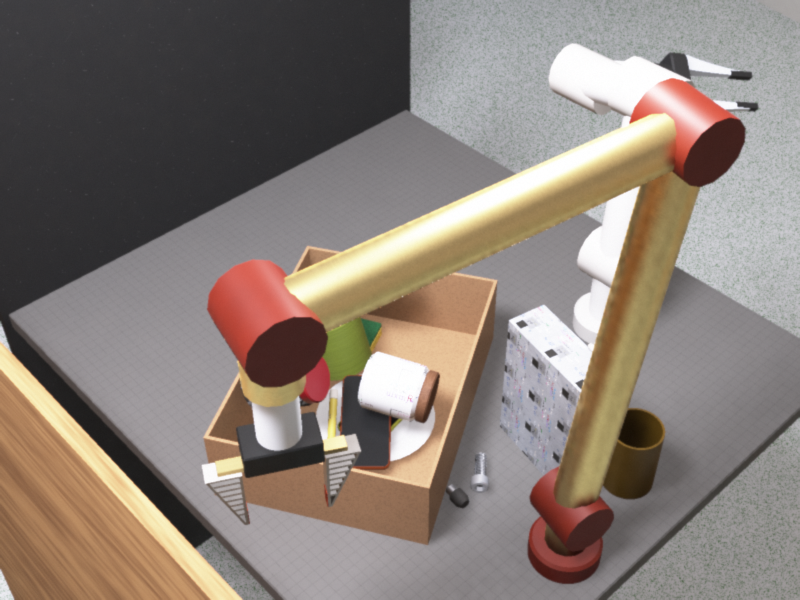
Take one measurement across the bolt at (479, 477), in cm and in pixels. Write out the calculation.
Real span ≈ 5.5 cm
Edge pixels: (479, 453), (479, 492)
Span in the image = 492 − 453 = 39 px
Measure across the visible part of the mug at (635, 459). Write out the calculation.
Real span ≈ 12.2 cm
Edge pixels: (623, 498), (651, 413)
Span in the image = √((651 − 623)² + (498 − 413)²) = 89 px
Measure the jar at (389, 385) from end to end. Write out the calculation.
Real span ≈ 10.2 cm
Edge pixels: (362, 377), (434, 398)
Span in the image = √((434 − 362)² + (398 − 377)²) = 75 px
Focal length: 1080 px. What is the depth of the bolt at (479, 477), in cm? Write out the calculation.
Distance = focal length × real span / span in the image = 1080 × 5.5 / 39 = 152.3 cm
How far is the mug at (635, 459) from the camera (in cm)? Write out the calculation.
Distance = focal length × real span / span in the image = 1080 × 12.2 / 89 = 148.0 cm
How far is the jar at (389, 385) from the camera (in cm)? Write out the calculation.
Distance = focal length × real span / span in the image = 1080 × 10.2 / 75 = 146.9 cm
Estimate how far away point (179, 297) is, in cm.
176.3
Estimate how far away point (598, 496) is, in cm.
129.5
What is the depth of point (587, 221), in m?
1.904
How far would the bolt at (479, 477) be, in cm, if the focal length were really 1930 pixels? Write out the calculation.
Distance = focal length × real span / span in the image = 1930 × 5.5 / 39 = 272.2 cm
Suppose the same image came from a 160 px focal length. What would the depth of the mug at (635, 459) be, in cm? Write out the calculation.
Distance = focal length × real span / span in the image = 160 × 12.2 / 89 = 21.9 cm
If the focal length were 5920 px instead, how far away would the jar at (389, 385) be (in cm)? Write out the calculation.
Distance = focal length × real span / span in the image = 5920 × 10.2 / 75 = 805.1 cm
